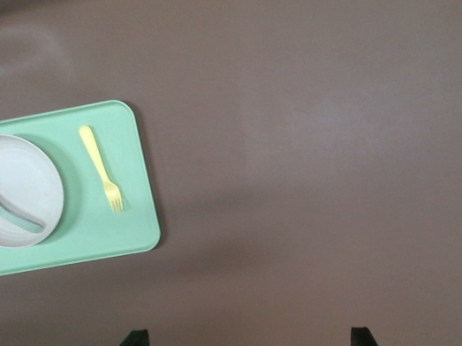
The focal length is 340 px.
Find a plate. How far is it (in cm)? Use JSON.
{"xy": [25, 180], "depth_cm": 60.1}
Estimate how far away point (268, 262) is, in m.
0.61
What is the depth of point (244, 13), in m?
0.55
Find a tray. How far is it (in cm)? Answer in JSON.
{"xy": [91, 233], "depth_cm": 61.4}
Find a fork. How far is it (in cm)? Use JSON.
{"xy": [113, 193], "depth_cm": 60.0}
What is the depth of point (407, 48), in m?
0.55
